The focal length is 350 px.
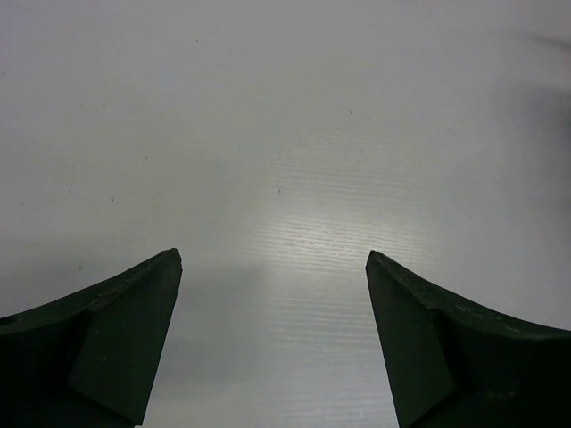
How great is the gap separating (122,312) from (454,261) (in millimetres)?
278

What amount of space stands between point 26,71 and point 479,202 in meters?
0.373

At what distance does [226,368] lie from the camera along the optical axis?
0.812 ft

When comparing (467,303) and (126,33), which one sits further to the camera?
(126,33)

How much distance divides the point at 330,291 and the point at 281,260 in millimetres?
46

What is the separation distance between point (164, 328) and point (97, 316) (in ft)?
0.160

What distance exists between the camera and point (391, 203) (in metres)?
0.293

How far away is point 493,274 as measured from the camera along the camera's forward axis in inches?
12.15

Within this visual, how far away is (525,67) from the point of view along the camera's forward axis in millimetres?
346

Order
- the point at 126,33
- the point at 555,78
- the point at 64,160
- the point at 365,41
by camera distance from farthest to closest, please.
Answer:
the point at 555,78, the point at 365,41, the point at 126,33, the point at 64,160

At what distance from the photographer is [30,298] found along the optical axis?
0.224 meters

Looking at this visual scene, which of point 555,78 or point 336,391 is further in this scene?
point 555,78

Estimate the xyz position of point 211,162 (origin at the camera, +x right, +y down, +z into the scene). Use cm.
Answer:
(-5.8, -3.9, 26.2)

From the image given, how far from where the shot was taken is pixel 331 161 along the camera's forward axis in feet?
0.936

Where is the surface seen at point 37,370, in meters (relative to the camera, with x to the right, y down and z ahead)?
(-0.048, 0.030, 0.066)

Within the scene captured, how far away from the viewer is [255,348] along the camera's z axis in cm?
25.4

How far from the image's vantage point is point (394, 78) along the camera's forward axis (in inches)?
12.17
